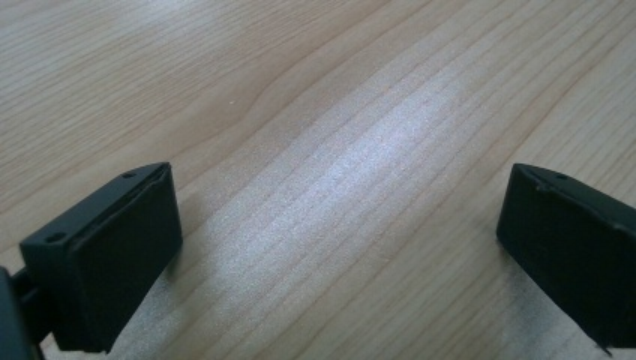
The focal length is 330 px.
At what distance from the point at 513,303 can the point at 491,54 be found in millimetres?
89

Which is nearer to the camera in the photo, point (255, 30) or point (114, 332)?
point (114, 332)

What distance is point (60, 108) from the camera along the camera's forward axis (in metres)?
0.11

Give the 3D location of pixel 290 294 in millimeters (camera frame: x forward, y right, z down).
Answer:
(89, -7, 32)

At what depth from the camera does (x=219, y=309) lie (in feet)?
0.28

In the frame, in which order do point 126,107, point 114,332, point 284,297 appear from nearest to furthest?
point 114,332, point 284,297, point 126,107

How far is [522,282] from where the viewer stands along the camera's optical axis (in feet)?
0.30

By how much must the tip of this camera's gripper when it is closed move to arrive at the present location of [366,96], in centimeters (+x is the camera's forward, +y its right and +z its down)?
(0.2, 0.7, -3.6)

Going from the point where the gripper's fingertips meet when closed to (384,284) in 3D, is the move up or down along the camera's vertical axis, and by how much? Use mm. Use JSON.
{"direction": "down", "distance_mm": 22}

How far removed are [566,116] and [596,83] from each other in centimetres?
2.1

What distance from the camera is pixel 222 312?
8.7 cm

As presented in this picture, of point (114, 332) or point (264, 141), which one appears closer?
point (114, 332)

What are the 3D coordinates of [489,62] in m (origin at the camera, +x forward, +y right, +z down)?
(0.121, 0.065, -0.044)

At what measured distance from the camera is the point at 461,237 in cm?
9.5

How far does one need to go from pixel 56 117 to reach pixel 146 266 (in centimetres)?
7.6

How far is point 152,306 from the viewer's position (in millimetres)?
87

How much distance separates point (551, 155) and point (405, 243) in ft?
0.20

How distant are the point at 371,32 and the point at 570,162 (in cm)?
8.3

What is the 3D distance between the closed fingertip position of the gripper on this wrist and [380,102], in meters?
0.04

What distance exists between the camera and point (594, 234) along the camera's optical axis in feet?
0.20

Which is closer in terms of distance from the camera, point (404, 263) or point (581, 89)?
point (404, 263)

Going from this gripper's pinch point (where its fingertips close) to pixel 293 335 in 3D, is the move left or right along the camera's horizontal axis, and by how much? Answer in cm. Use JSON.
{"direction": "left", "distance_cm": 1.7}

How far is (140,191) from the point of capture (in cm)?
6.9

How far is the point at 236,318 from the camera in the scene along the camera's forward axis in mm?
86

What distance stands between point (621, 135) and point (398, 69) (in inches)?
3.10

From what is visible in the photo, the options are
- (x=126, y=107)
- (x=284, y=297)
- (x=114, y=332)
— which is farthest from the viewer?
(x=126, y=107)

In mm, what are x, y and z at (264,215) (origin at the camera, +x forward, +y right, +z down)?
(97, -15, 11)
